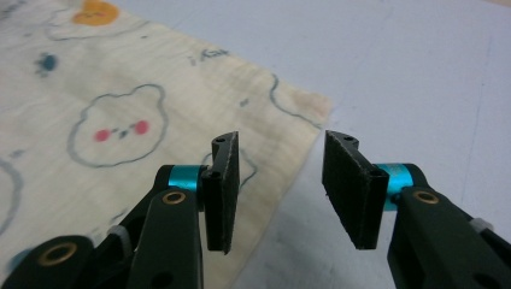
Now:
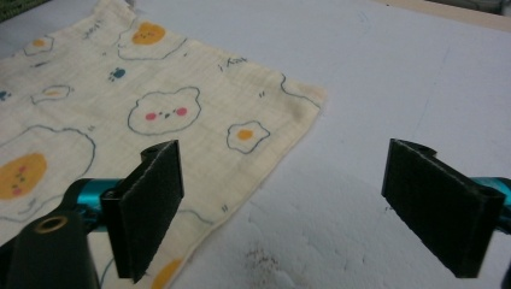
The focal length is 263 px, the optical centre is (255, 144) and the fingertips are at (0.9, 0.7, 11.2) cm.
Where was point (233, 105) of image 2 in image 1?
[208, 118]
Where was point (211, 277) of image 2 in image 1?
out of view
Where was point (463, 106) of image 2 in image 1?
out of view
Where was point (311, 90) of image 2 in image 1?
[309, 105]
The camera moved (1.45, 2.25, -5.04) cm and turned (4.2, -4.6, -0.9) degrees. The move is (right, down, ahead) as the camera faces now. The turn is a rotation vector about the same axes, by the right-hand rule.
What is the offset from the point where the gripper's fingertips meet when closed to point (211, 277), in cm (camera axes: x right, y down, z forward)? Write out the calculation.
Same point in image 1: out of view, so can't triangulate
Depth by eye ≈ 13.0 cm
Right of the camera = (x - centre x) * depth / focal length = (211 - 255) * 13.0 / 263 = -2.2 cm
Down from the camera = (y - centre y) * depth / focal length = (277 - 144) * 13.0 / 263 = 6.6 cm
Offset = (right, down, depth) - fingertips = (-2.2, 6.6, 13.0) - (0.9, 0.7, 11.2) = (-3.1, 5.9, 1.8) cm
Would the fingertips close on that exact spot? no
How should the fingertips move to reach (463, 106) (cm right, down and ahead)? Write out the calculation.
Same point in image 1: out of view, so can't triangulate
Depth by eye ≈ 18.7 cm
Right of the camera ≈ 15.0 cm
Down from the camera ≈ -2.7 cm
Offset = (right, down, depth) - fingertips = (15.0, -2.7, 18.7) - (0.9, 0.7, 11.2) = (14.1, -3.4, 7.5) cm
Would the fingertips close on that exact spot? no
